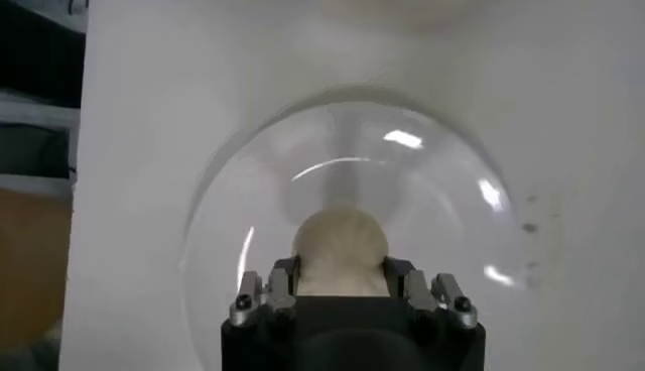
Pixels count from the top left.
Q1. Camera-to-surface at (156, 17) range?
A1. 31.0 centimetres.

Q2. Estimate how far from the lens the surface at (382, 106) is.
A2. 33.0 centimetres.

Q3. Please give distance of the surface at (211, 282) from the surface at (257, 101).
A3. 17.6 centimetres.

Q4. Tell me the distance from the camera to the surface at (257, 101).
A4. 31.8 centimetres.

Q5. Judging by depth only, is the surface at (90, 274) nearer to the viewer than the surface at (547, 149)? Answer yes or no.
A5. Yes.

